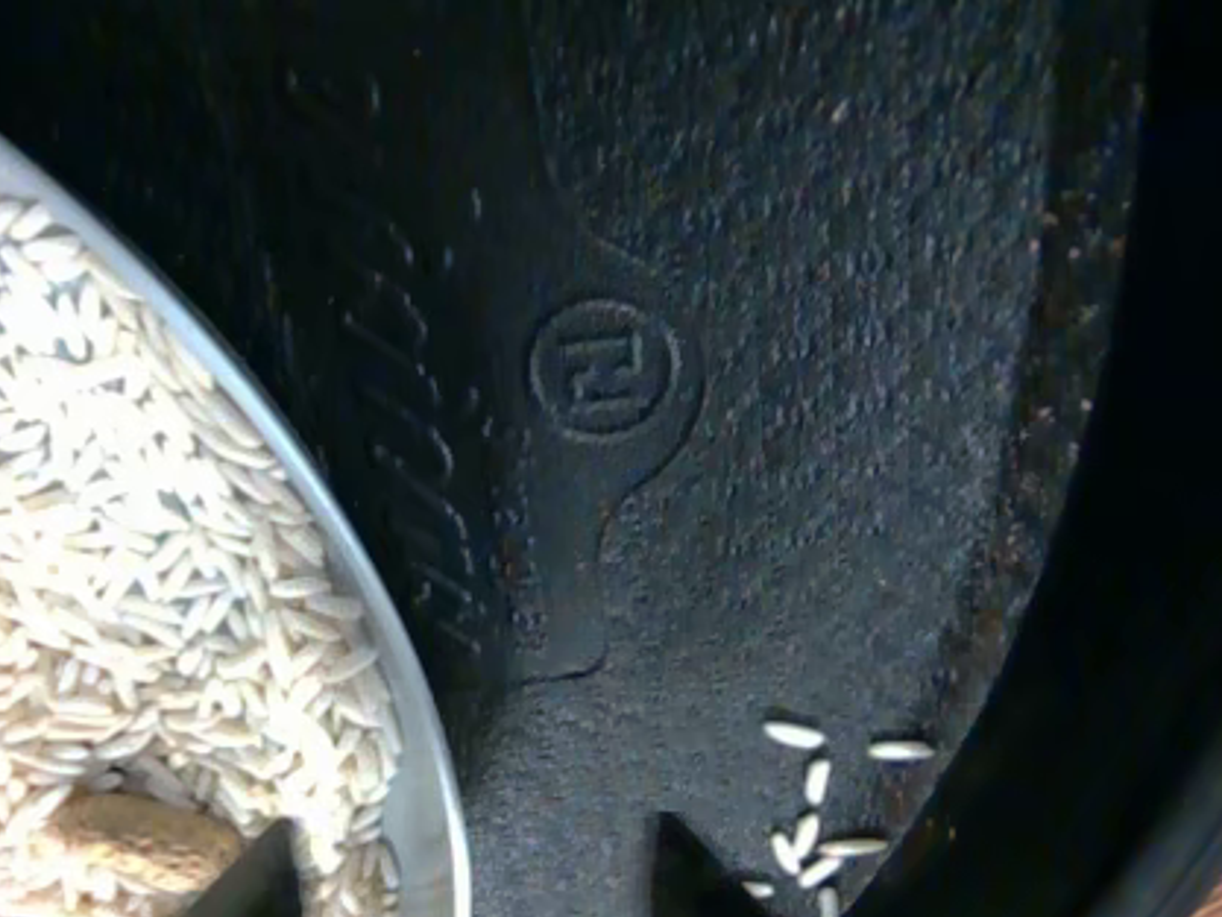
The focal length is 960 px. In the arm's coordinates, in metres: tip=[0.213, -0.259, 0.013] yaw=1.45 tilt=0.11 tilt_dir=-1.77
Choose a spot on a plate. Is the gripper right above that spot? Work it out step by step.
Plate: pixel (432, 807)
Spot straight below the gripper: (493, 742)
Gap right in the picture ≈ -0.006 m
Gap up in the picture ≈ -0.005 m
Picture right, in the arm's axes = (cos(yaw), sin(yaw)) = (cos(1.45), sin(1.45)) = (0.121, 0.993)
Picture up, in the arm's axes = (-sin(yaw), cos(yaw)) = (-0.993, 0.121)
Move = gap right * picture right + gap up * picture up = -0.006 * (0.121, 0.993) + (-0.005) * (-0.993, 0.121) = (0.004, -0.007) m
Target = tip + move = (0.213, -0.259) + (0.004, -0.007) = (0.217, -0.266) m
Length of the move = sqrt(0.004^2 + (-0.007)^2) = 0.008 m
Lined up (within 0.02 m)? 0.008 < 0.02, so yes
